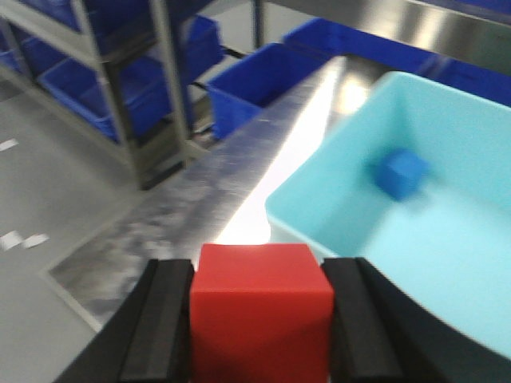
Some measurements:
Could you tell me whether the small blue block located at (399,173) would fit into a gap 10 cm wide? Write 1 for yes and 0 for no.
1
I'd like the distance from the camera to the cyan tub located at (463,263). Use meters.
About 0.360 m
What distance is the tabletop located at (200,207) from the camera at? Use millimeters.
About 411 mm
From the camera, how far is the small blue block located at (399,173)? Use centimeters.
About 39.5 cm
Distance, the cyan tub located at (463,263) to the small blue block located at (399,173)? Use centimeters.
About 9.9 cm
